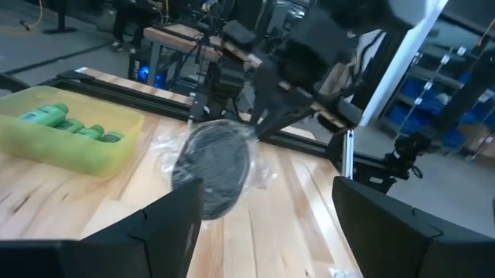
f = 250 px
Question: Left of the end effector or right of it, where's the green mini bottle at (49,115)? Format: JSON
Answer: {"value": "left"}

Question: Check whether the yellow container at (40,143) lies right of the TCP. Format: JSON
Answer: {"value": false}

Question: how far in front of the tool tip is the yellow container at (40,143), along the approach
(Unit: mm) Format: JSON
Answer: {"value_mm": 236}

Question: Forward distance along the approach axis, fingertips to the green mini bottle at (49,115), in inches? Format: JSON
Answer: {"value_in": 12}

